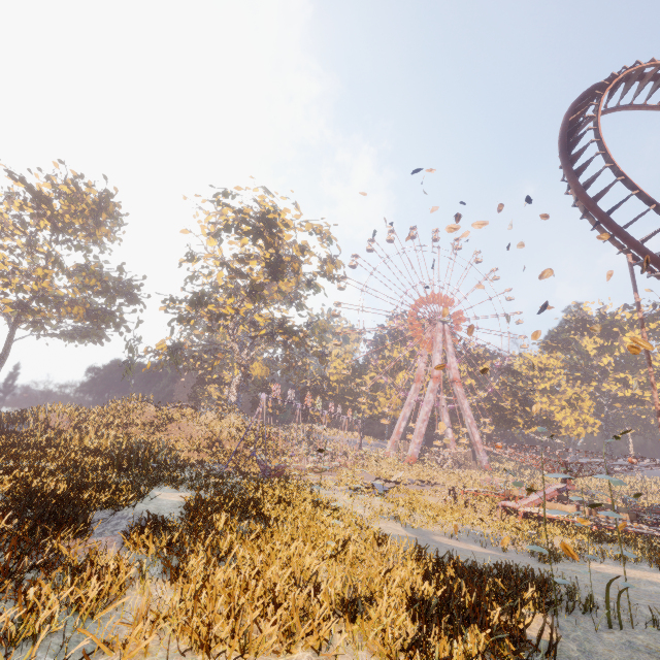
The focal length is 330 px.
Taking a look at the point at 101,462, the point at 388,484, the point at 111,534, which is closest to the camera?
the point at 111,534

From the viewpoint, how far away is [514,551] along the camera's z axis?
11.6m

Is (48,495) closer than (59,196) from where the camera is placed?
Yes

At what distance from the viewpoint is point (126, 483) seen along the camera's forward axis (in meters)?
11.2

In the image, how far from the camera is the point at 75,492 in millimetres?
8930

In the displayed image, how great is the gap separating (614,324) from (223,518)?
233 ft

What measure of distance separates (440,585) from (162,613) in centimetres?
440

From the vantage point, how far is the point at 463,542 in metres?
11.8

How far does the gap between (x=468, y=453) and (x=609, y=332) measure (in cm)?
3204

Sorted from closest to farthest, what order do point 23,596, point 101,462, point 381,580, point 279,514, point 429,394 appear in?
1. point 23,596
2. point 381,580
3. point 279,514
4. point 101,462
5. point 429,394

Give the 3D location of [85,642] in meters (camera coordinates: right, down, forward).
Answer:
(-2.64, 3.37, 3.55)

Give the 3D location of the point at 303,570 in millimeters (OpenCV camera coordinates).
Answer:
(-482, 4409, 6043)

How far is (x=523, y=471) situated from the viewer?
2576 inches

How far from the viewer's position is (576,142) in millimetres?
15594

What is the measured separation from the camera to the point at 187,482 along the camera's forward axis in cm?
1405

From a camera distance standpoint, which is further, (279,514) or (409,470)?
(409,470)

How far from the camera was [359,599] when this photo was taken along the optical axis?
16.6ft

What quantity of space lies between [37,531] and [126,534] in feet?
6.25

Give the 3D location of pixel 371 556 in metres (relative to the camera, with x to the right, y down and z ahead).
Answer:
(0.96, 5.19, 7.57)

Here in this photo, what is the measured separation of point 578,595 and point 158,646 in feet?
23.8

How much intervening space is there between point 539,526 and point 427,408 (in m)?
41.1

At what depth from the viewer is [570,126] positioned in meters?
16.6

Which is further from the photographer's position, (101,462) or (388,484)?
(388,484)
